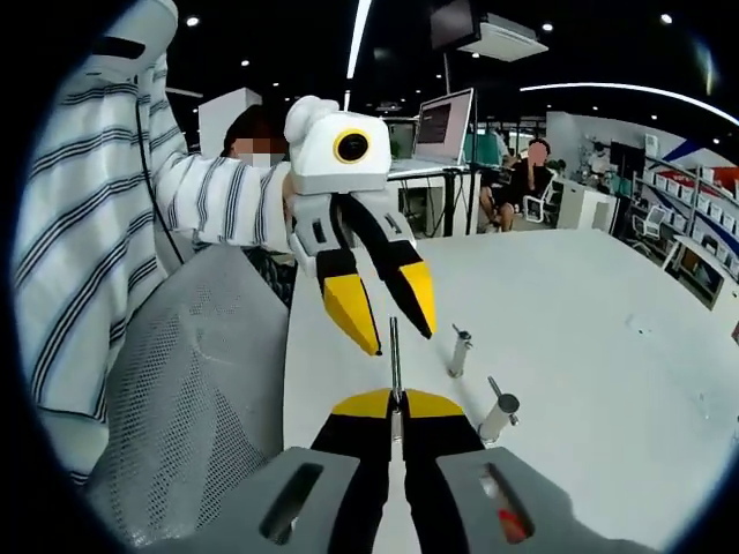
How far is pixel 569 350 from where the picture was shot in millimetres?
266

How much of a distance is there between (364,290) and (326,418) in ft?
0.549

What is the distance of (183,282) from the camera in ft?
0.678

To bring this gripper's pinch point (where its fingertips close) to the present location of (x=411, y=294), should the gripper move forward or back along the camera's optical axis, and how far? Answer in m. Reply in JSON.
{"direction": "forward", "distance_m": 0.020}

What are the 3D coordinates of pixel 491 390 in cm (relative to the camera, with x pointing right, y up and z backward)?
(11.9, -12.2, -23.6)

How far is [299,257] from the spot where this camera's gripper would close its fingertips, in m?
0.101

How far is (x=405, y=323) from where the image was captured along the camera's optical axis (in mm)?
344

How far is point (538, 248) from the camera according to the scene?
21.91 inches

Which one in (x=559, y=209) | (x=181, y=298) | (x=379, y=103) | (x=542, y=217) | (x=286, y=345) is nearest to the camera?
(x=181, y=298)

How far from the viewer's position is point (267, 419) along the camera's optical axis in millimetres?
226

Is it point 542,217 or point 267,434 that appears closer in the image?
point 267,434

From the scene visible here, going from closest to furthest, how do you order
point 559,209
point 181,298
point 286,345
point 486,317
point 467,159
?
point 181,298
point 286,345
point 486,317
point 467,159
point 559,209

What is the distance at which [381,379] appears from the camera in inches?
10.33

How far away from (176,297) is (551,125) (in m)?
6.499

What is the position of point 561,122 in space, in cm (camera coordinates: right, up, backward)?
(397.6, 358.4, -350.8)

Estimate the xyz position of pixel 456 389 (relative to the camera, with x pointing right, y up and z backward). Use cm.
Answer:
(7.9, -11.9, -24.4)

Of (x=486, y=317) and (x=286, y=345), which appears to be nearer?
(x=286, y=345)

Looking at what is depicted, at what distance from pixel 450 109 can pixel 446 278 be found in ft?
1.794

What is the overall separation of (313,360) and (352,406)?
21.7 centimetres

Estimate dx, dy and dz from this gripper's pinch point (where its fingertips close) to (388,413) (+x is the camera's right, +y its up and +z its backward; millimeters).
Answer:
(-3, 10, 40)

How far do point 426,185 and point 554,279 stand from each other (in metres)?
1.745

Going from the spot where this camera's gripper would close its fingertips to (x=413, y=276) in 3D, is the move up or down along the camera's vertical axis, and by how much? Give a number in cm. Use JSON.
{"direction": "up", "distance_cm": 6.5}

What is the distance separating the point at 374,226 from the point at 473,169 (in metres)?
1.870

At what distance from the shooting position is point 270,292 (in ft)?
1.178

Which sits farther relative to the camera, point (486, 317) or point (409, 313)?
point (486, 317)

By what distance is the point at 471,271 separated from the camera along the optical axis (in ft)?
1.520

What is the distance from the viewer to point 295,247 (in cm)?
15.3
